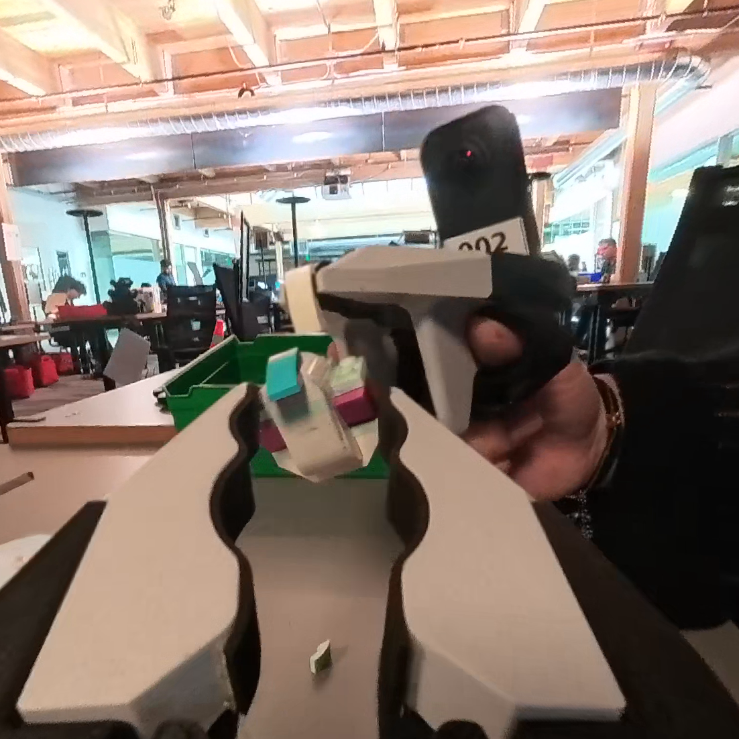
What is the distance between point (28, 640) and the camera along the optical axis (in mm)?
62

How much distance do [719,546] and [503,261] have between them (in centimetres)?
21.4

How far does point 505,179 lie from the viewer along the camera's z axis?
0.268 metres

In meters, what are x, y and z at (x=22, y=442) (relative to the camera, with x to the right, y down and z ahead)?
(-0.485, 0.108, 0.707)

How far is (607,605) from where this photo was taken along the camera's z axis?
7.5 cm

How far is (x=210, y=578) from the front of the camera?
0.074m

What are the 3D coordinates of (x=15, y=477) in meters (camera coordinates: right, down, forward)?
(-0.399, 0.126, 0.565)

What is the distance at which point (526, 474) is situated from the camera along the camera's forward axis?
0.247 meters

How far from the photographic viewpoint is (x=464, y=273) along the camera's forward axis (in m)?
0.173

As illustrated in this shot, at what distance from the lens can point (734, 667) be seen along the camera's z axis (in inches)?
10.00

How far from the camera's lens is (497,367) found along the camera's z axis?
19.8 cm

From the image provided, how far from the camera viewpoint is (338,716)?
21.6 cm

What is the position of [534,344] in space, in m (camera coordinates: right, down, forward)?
(0.057, -0.006, 0.197)
